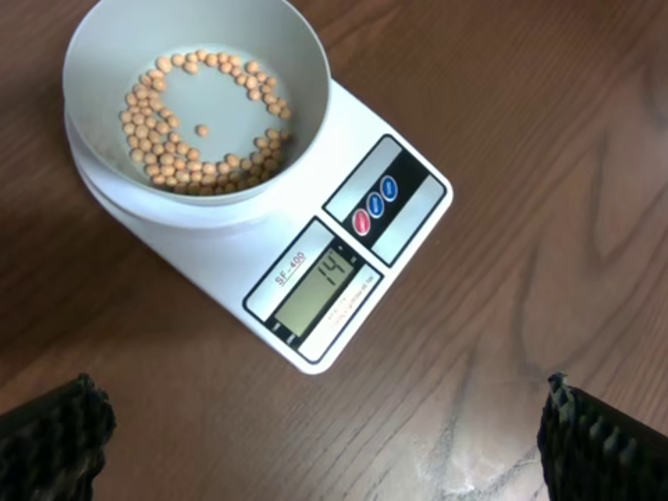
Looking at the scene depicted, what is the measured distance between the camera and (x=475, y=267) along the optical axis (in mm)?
302

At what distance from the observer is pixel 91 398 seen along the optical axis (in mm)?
90

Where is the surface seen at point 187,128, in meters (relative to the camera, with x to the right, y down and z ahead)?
(-0.080, -0.066, 0.244)

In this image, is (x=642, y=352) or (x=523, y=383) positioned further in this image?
(x=642, y=352)

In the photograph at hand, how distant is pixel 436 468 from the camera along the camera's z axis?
0.878 feet

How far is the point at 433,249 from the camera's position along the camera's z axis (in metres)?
0.300

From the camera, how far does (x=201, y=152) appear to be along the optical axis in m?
0.241

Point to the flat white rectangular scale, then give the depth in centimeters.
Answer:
(284, 238), 26.1 centimeters

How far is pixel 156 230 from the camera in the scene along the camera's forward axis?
25.0 cm

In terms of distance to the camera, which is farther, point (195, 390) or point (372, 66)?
point (372, 66)

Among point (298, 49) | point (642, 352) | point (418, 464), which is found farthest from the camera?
point (642, 352)

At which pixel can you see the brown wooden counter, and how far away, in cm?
[604, 195], 33.5 cm

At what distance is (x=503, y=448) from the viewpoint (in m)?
0.277

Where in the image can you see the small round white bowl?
[291, 50]

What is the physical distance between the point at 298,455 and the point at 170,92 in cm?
21.5

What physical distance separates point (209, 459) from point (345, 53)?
27.8cm

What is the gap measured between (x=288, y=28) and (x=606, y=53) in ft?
0.938

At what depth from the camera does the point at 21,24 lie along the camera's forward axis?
0.286 m

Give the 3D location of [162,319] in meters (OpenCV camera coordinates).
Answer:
(-0.099, 0.040, 0.259)

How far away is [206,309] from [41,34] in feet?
0.685
